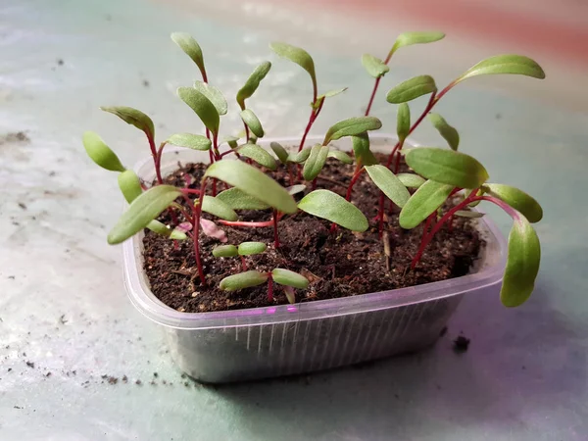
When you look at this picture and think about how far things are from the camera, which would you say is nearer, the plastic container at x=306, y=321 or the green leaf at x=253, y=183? green leaf
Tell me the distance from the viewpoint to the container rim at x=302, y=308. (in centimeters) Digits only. 24.5
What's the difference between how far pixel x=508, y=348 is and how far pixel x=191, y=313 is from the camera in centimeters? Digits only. 5.2
